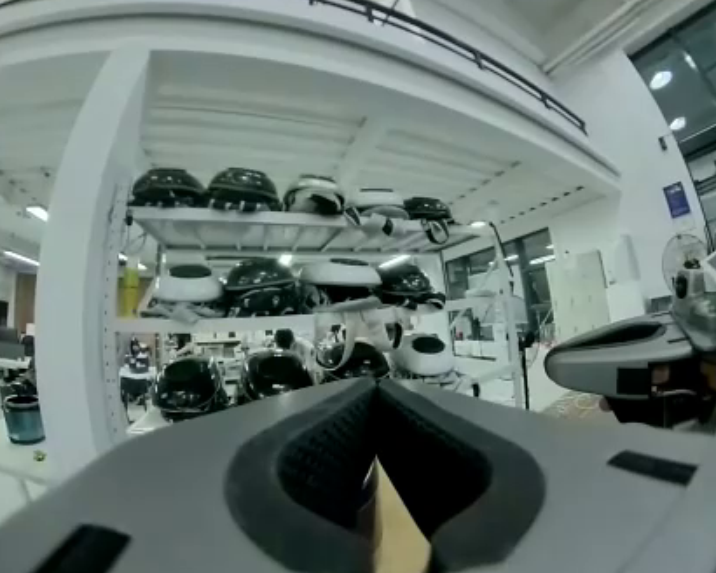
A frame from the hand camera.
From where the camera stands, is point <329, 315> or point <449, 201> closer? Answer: point <329, 315>
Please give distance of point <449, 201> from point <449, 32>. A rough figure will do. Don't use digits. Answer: seven feet
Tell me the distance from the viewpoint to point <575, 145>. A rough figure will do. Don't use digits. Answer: seven feet
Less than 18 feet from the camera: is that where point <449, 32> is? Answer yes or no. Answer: yes
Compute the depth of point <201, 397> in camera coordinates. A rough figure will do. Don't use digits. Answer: three feet
